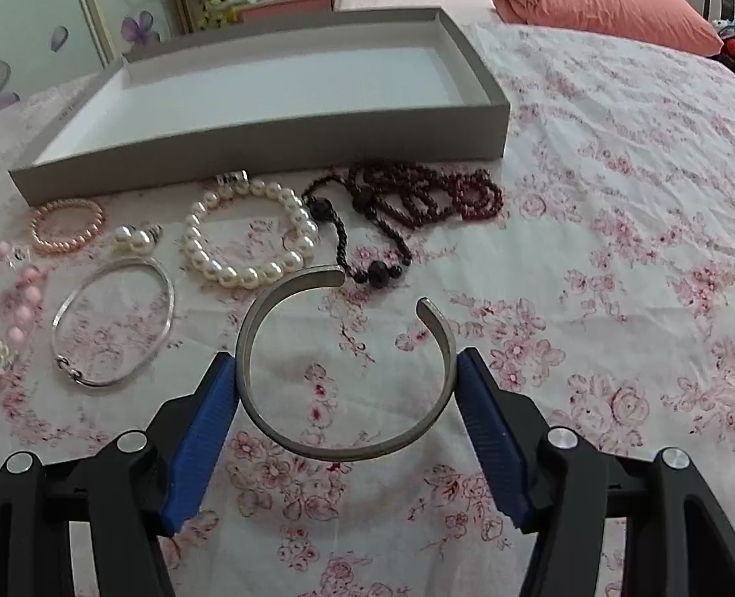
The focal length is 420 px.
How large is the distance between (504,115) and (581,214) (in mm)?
63

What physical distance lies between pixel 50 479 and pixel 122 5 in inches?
76.43

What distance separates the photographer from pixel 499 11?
1.175 m

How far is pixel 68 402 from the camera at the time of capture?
0.138 m

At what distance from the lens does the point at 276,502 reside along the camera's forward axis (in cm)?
11.9

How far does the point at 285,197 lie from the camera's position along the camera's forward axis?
19.5 centimetres

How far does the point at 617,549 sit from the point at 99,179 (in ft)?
1.011

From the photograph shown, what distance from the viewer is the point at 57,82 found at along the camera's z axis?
0.961 m

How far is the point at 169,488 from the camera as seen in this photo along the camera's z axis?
2.67 inches

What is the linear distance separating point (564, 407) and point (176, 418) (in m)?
0.120

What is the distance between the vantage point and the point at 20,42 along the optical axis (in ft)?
2.414

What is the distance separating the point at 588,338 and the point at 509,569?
0.089 metres

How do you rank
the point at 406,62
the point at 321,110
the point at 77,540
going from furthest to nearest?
the point at 406,62, the point at 321,110, the point at 77,540

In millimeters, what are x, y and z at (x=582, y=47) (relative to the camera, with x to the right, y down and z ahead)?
(224, -246, 324)

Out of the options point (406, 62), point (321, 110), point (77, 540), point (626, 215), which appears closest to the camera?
point (77, 540)

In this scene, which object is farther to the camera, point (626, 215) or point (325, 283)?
point (626, 215)

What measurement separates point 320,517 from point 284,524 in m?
0.012

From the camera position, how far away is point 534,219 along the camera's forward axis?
183 millimetres

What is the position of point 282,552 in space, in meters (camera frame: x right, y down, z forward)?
(-0.025, 0.079, 0.109)

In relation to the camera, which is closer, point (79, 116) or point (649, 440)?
point (649, 440)

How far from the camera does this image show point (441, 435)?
0.424ft

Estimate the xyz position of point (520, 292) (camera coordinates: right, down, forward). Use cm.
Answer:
(6.2, -0.1, 16.0)

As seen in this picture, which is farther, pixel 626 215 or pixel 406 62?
pixel 406 62
